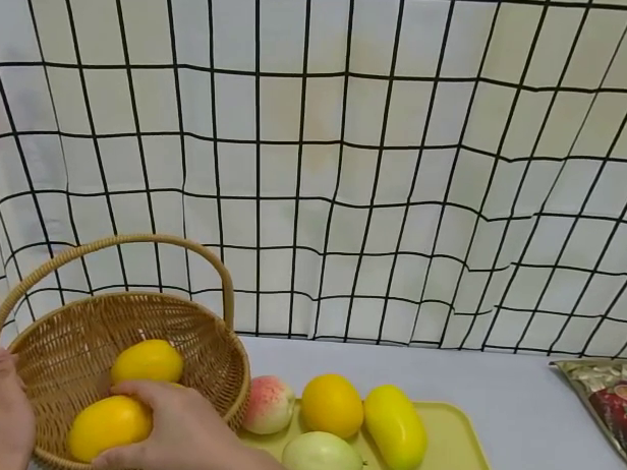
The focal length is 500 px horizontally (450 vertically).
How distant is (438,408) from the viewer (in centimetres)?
61.8

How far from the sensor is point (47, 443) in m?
0.504

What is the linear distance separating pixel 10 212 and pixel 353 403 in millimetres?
510

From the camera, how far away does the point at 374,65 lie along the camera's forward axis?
0.575m

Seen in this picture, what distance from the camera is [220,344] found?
60.6 centimetres

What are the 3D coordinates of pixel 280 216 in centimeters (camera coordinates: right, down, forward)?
(-4.5, -2.6, 67.1)

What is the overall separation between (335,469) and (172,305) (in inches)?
11.83

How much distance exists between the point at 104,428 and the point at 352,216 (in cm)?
40.6

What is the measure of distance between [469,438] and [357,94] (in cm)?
48.0

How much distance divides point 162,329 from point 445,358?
0.430 metres

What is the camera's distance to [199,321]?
0.619 m

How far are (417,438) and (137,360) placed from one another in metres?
0.349

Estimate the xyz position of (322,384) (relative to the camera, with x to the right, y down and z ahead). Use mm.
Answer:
(11, 204, 592)

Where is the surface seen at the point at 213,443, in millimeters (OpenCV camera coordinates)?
(-80, 185, 377)

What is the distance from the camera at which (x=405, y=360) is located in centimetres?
76.6

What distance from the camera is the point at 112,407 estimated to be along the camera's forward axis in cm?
43.9

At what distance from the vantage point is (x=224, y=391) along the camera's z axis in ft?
1.976

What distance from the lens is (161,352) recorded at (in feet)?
1.948
